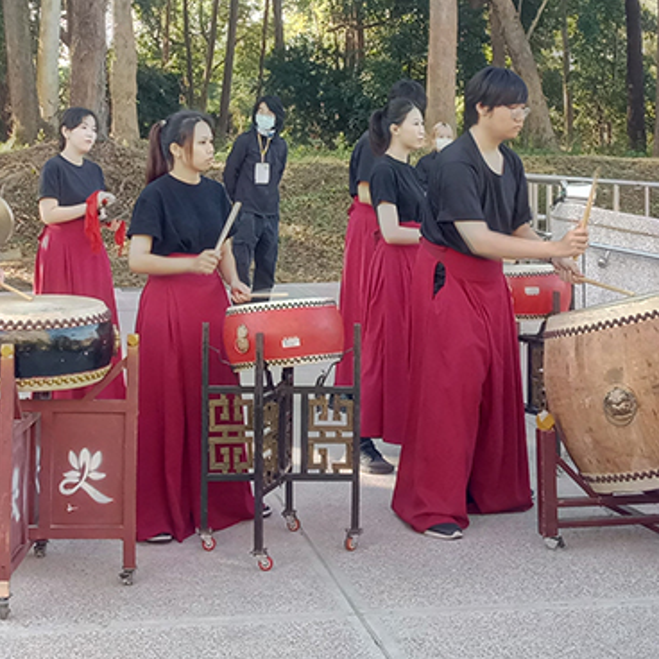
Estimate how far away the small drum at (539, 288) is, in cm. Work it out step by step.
Opposite edges: (508, 286), (574, 286)
Physical size ≈ 30.7 cm
Size in the image = 574 − 508 = 66 px
Focal length ≈ 1140 px
Depth = focal length × physical size ÷ size in the image = 1140 × 30.7 ÷ 66 = 530.3 cm
